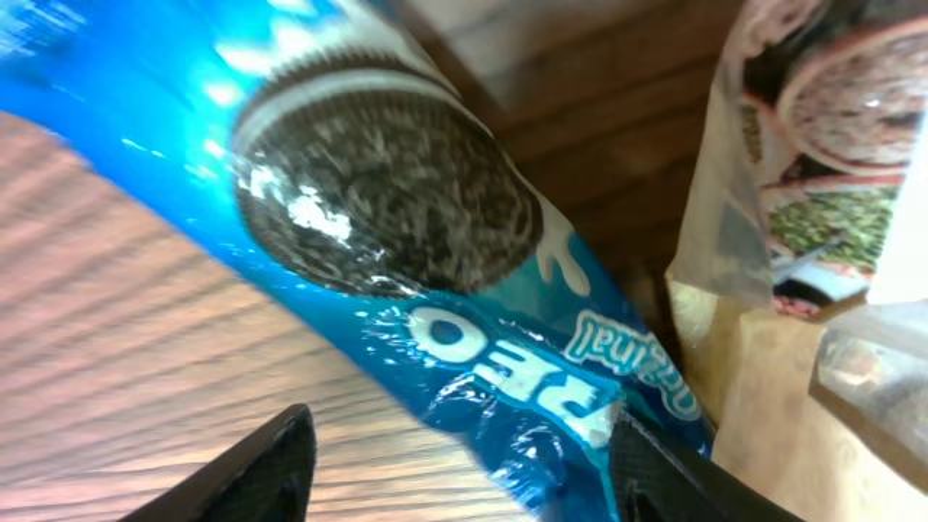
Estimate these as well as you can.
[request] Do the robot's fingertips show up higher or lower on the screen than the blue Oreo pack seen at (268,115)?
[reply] lower
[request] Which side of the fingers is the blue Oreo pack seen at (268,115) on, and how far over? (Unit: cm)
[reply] 3 centimetres to the left
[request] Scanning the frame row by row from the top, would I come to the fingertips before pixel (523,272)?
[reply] no
